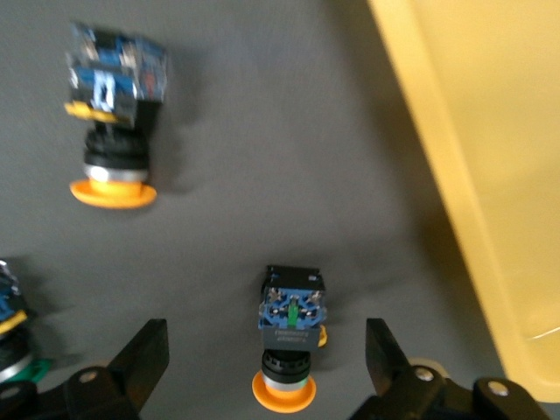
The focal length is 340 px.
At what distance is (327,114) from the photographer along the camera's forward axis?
0.603 feet

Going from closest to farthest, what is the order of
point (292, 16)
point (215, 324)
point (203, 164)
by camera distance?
point (292, 16) → point (203, 164) → point (215, 324)

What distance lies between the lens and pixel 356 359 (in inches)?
9.07

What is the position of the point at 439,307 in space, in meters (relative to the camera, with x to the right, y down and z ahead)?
(0.103, 0.063, 0.220)

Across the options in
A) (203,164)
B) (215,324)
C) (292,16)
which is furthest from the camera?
(215,324)

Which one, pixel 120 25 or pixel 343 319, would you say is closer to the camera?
pixel 120 25

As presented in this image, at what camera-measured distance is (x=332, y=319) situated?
8.71 inches

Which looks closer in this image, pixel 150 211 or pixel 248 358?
pixel 150 211

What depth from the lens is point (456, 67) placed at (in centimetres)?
17.6

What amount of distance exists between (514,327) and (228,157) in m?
0.19

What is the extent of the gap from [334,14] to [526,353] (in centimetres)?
21.6

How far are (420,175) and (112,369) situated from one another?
0.17 meters

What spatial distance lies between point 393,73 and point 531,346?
19.7 cm

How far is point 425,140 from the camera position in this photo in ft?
0.52

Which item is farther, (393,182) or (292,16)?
(393,182)

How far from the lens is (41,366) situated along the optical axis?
21.1 cm

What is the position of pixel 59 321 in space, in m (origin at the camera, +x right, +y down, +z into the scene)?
(-0.142, 0.070, 0.213)

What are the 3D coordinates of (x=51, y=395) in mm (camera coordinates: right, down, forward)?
(-71, 56, 103)

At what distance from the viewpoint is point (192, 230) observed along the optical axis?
7.90 inches

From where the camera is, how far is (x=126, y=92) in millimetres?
150

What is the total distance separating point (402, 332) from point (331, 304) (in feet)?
0.18

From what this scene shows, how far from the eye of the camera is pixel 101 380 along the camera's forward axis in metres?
0.10

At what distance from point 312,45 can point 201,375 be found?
0.714 ft
